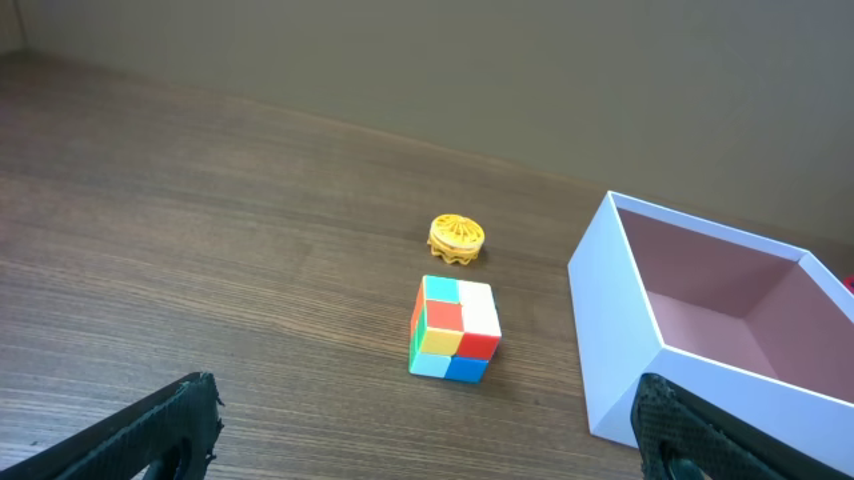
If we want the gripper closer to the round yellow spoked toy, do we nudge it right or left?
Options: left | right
right

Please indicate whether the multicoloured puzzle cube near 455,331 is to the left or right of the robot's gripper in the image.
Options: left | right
right

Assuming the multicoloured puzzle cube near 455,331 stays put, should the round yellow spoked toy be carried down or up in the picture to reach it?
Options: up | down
down

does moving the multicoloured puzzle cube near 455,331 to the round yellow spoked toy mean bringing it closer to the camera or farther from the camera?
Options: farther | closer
farther

